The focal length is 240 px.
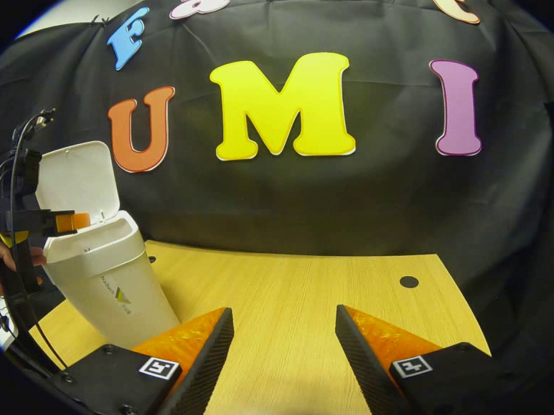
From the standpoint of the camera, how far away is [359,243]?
25.21 inches

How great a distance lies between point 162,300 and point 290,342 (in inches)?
10.99

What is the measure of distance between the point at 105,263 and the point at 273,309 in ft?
1.280

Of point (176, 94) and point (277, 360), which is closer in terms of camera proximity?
point (277, 360)

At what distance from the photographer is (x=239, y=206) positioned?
2.147 ft

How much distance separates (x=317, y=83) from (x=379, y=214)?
420 millimetres

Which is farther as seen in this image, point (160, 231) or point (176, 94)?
point (160, 231)

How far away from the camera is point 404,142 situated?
1.566 feet

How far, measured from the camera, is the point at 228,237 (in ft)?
2.351

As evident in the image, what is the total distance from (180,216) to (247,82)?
508 millimetres

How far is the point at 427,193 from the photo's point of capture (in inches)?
20.59

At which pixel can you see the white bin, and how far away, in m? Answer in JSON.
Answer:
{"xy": [104, 282], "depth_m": 0.274}

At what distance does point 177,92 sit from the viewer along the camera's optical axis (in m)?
0.546

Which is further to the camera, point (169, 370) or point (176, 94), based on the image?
point (176, 94)

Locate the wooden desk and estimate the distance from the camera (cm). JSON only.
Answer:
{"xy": [291, 290], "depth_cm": 56.8}

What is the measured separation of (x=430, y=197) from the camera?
0.524m

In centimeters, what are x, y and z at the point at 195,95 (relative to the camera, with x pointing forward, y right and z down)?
(54.8, -23.2, -35.8)

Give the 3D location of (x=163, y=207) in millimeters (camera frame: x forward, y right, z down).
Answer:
(701, -378, -1)

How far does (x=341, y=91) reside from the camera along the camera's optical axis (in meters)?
0.466
